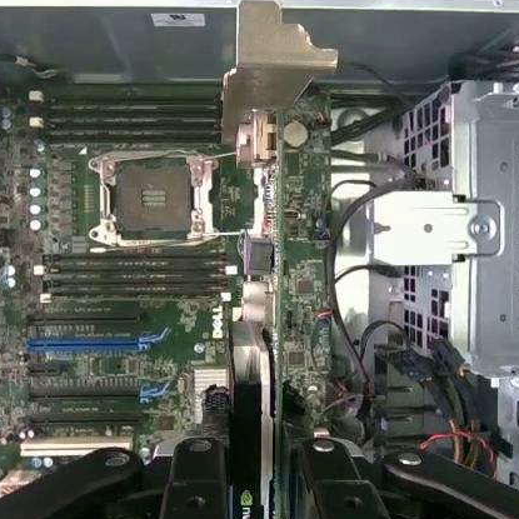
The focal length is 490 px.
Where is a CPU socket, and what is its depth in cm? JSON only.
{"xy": [154, 191], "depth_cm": 39.3}
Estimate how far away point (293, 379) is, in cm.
40.2
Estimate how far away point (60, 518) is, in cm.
8.2
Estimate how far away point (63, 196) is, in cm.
38.9
